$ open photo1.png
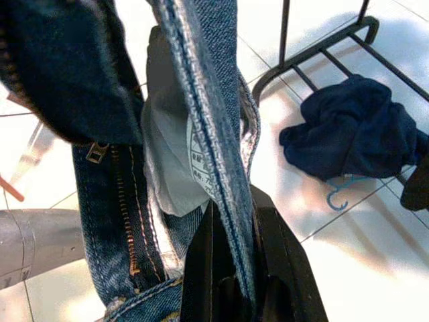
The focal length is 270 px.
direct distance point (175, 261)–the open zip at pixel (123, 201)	3.8 centimetres.
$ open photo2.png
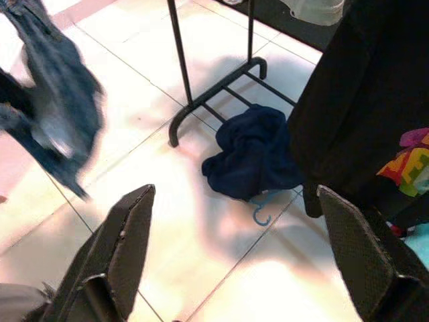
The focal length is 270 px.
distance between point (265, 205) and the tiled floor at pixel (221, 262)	20.7 centimetres.
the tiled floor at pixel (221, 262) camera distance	74.2 centimetres.
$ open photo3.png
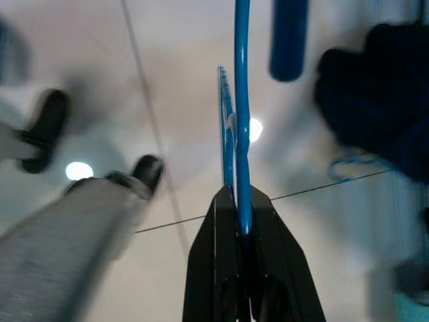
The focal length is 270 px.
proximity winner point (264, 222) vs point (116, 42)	Point (264, 222).
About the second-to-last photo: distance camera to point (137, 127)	100.3 centimetres.
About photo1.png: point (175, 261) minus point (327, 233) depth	-51.2 centimetres.
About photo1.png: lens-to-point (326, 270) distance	61.0 centimetres.
